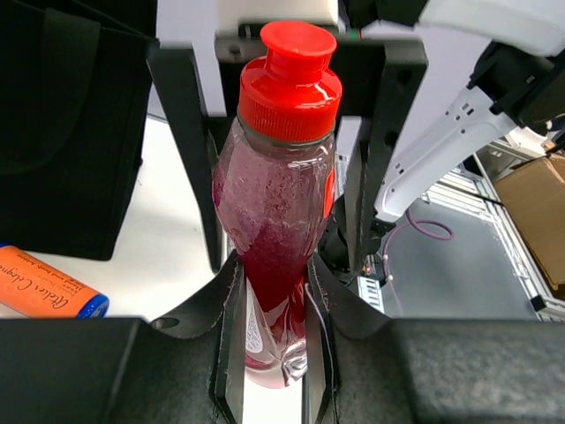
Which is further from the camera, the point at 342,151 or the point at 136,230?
the point at 342,151

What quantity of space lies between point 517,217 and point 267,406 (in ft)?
2.963

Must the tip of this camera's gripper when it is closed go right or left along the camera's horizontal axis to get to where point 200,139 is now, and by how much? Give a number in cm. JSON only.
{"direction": "left", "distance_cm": 4.2}

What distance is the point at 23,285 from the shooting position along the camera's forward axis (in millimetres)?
361

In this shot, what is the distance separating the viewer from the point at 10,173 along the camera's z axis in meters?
0.358

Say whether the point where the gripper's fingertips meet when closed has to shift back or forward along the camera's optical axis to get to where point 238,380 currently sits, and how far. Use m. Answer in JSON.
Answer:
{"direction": "back", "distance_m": 0.053}

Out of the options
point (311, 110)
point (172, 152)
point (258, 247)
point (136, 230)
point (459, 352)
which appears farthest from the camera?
point (172, 152)

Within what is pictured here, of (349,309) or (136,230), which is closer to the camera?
(349,309)

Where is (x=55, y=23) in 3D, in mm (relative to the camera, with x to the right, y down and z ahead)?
(-187, -157, 278)

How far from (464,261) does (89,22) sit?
77.0 cm

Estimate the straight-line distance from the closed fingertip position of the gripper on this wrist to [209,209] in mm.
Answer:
63

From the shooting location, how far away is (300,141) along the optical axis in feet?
0.264

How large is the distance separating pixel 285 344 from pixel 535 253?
0.986 m

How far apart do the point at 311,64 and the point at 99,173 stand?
376mm

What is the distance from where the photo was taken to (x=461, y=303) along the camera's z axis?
2.158 ft

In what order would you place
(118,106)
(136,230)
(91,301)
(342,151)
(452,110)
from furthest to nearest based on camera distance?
(342,151) → (136,230) → (452,110) → (91,301) → (118,106)

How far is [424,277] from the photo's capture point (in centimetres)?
66.6

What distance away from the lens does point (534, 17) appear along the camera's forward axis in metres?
0.296

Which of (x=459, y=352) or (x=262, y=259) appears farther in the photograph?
(x=262, y=259)

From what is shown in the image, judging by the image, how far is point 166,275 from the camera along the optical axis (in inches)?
18.98

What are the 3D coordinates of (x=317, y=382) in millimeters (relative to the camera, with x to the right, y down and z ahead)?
(9, 46, 94)

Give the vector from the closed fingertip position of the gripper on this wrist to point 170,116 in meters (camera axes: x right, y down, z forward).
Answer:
(-0.055, -0.069, 0.024)

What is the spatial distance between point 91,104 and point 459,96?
1.343 ft

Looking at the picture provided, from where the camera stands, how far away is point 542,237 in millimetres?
888

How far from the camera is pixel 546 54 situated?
1.094 ft

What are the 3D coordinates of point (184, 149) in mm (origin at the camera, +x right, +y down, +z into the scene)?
(-53, -35, 183)

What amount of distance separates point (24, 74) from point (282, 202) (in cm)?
32.4
